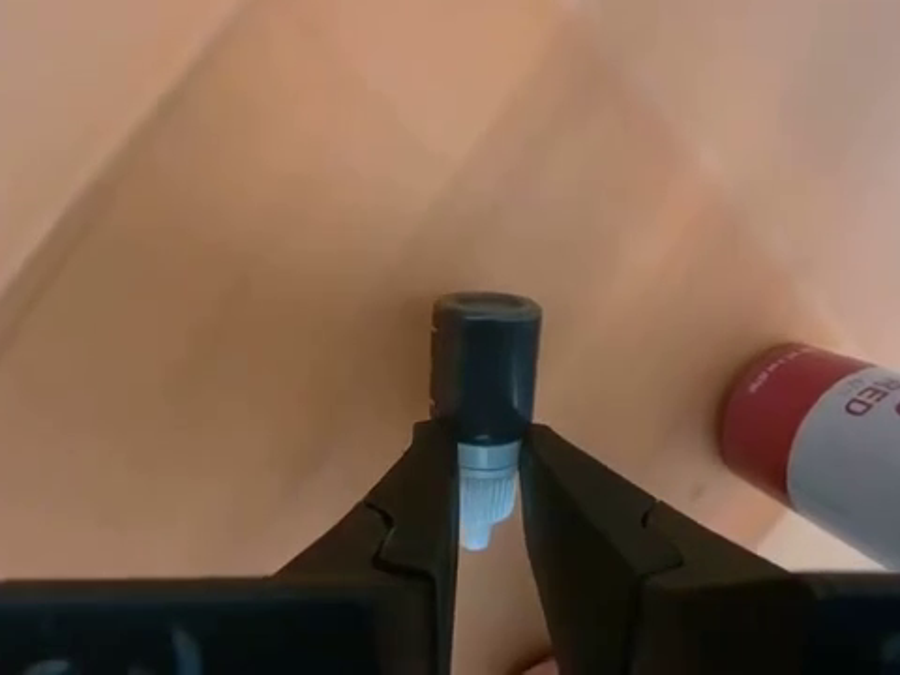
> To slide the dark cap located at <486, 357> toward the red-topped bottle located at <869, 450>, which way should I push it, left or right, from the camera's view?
Right
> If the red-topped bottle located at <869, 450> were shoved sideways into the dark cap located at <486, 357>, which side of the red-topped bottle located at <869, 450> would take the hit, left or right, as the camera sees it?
Left
